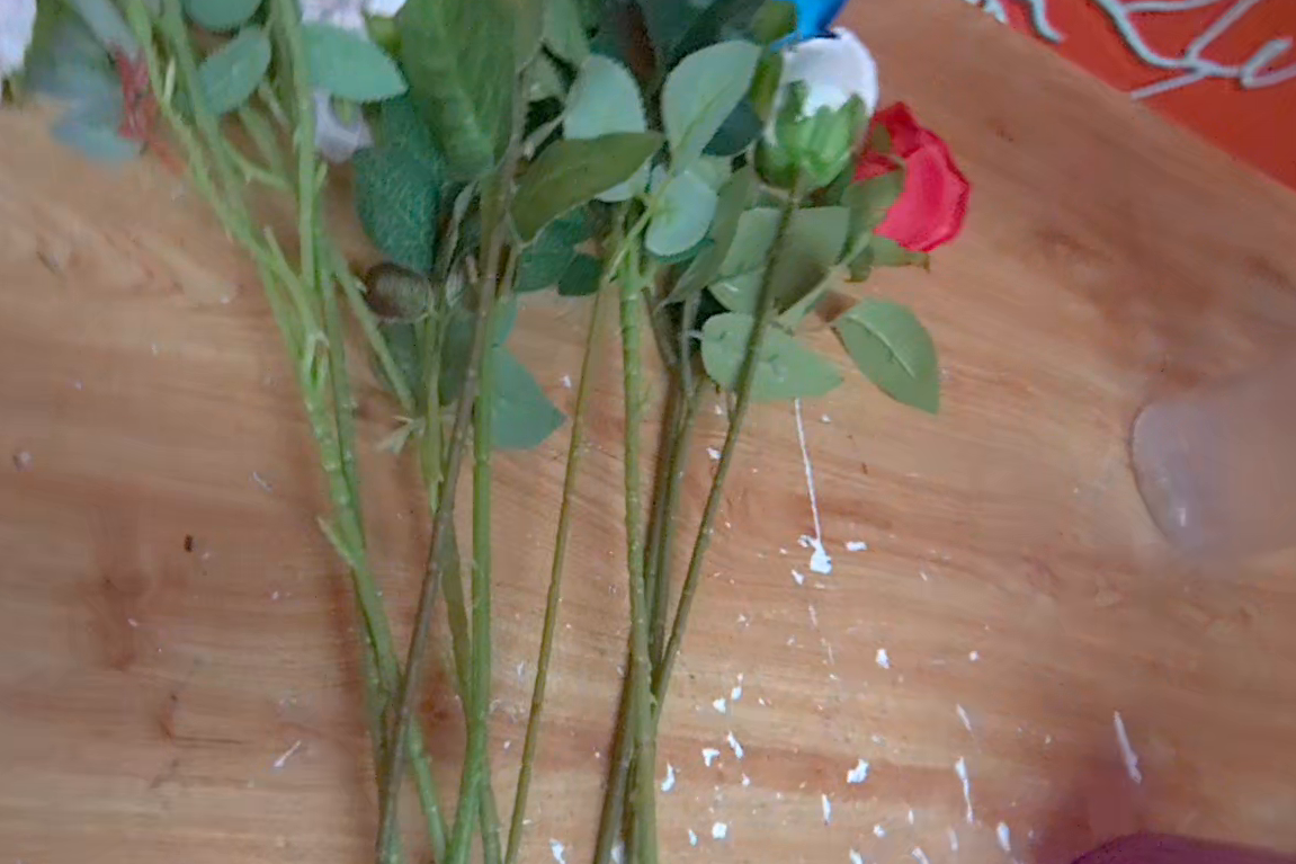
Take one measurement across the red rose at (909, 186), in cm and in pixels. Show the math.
Actual span ≈ 5.8 cm
Edge pixels: (871, 122), (944, 244)
Span in the image = √((944 − 871)² + (244 − 122)²) = 142 px
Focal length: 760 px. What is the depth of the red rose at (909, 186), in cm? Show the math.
Depth = focal length × actual span ÷ span in the image = 760 × 5.8 ÷ 142 = 31.0 cm
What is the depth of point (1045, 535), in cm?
35.5
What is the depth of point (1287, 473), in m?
0.35
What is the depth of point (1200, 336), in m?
0.46
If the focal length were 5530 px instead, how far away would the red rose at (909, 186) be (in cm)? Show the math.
Depth = focal length × actual span ÷ span in the image = 5530 × 5.8 ÷ 142 = 225.9 cm
